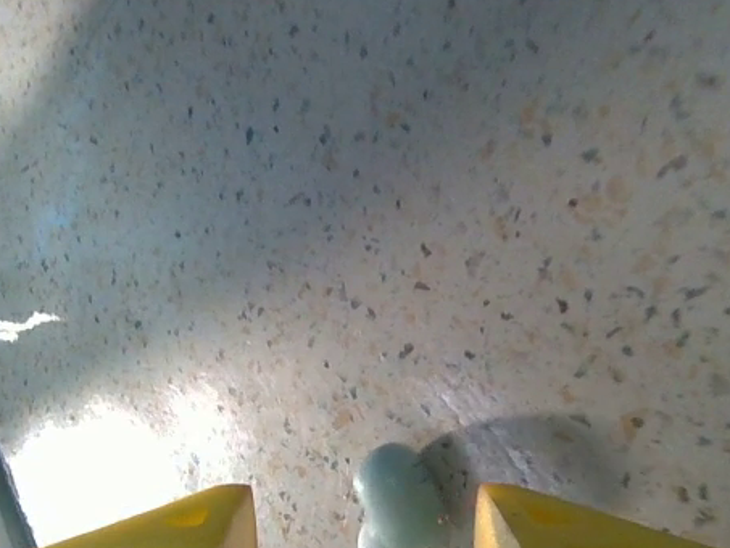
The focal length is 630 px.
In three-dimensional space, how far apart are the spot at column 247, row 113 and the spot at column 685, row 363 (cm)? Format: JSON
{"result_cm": 12.0}
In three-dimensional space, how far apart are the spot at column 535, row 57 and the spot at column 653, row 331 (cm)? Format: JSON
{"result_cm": 5.4}
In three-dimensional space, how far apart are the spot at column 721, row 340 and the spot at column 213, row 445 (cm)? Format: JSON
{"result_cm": 13.0}
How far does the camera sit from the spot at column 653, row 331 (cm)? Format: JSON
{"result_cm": 10.4}
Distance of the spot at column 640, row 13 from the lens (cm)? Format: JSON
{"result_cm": 10.6}
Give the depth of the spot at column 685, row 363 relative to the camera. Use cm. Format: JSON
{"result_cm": 10.1}
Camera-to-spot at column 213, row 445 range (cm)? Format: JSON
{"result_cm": 17.5}
